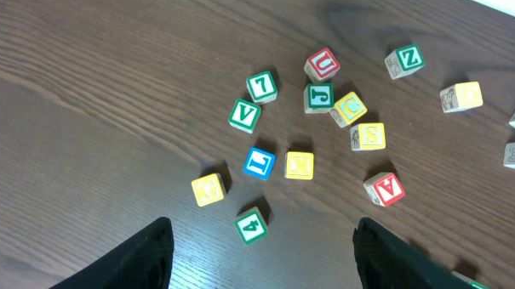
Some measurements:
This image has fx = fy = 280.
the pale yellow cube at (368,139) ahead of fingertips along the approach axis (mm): 216
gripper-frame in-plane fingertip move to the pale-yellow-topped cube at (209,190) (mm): left 58 / down 120
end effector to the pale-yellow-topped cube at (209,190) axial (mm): 181
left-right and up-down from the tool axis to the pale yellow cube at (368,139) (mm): right 124 / down 73
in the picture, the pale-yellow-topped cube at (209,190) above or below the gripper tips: above
